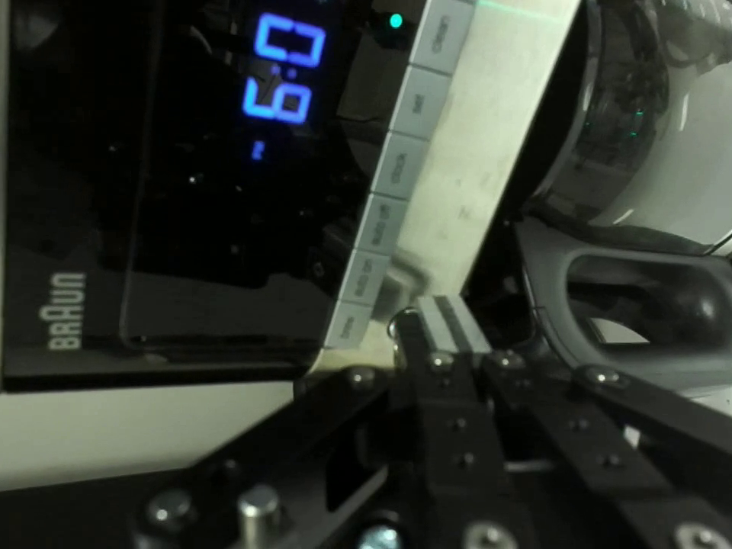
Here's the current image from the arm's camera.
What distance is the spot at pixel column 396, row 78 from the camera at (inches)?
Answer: 5.5
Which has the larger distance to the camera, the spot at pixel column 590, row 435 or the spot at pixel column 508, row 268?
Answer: spot at pixel column 508, row 268
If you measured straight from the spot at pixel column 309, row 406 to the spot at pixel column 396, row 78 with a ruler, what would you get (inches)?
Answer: 3.3
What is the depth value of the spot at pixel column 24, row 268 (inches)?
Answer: 4.8
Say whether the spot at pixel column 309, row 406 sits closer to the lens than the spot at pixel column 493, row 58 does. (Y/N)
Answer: Y.
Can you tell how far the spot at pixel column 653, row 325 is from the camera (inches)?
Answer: 11.6
